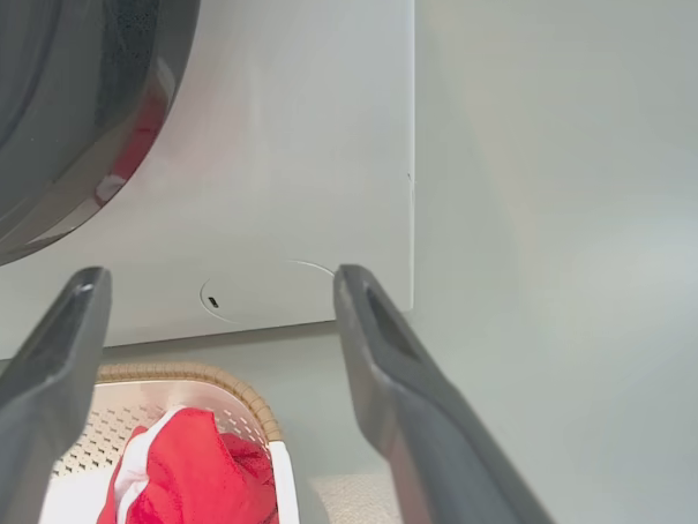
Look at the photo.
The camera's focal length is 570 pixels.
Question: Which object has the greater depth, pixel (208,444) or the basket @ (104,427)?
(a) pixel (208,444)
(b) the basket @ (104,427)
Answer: b

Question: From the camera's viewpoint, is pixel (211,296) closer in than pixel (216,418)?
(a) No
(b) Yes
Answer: a

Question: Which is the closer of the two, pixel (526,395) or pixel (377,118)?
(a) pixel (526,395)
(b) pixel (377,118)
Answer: b

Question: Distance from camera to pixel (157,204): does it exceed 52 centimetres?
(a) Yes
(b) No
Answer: b

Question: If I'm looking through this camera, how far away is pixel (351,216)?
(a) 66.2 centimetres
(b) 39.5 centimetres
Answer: b

